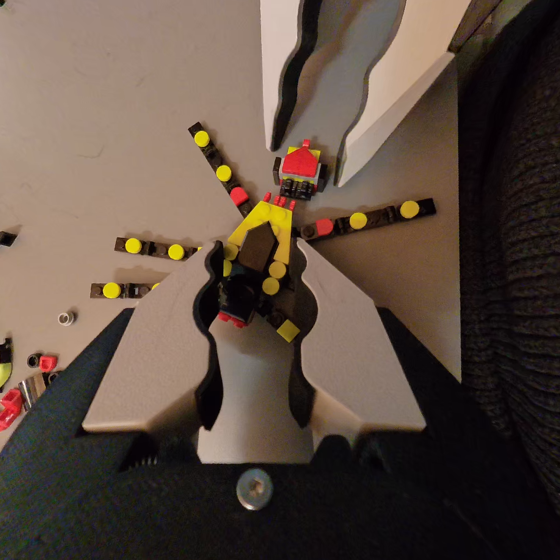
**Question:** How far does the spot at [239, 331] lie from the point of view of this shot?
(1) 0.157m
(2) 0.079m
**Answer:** (1)

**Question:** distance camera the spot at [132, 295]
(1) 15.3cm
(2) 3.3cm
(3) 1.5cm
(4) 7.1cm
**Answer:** (1)

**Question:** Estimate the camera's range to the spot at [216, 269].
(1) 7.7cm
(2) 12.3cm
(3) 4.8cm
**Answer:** (2)

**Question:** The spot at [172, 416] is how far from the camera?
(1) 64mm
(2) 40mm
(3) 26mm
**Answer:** (1)

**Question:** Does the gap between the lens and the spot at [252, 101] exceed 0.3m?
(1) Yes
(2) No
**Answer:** (2)

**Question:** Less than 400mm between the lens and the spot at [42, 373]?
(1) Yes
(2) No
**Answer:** (1)

